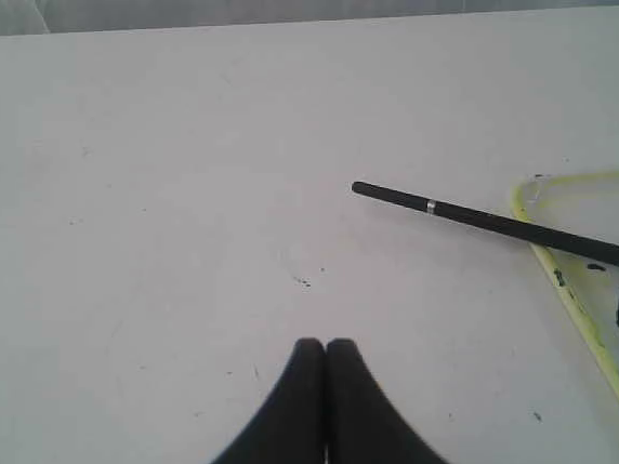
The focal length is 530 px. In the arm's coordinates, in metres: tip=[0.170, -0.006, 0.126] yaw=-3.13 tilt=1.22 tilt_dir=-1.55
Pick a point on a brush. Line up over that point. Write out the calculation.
Brush: pixel (494, 221)
Spot straight below the gripper: below the image
Error right in the image ≈ 0.104 m
Error up in the image ≈ 0.189 m
Image right, in the arm's axes = (cos(yaw), sin(yaw)) = (cos(-3.13), sin(-3.13)) = (-1.000, -0.012)
Image up, in the arm's axes = (-sin(yaw), cos(yaw)) = (0.012, -1.000)
Move = error right × image right + error up × image up = 0.104 × (-1.000, -0.012) + 0.189 × (0.012, -1.000) = (-0.102, -0.190) m
Goal = tip + move = (0.170, -0.006) + (-0.102, -0.190) = (0.068, -0.196) m
Length of the move = √((-0.102)² + (-0.190)²) = 0.216 m
Lined up before the move (within 0.02 m)? 0.216 ≥ 0.02, so no
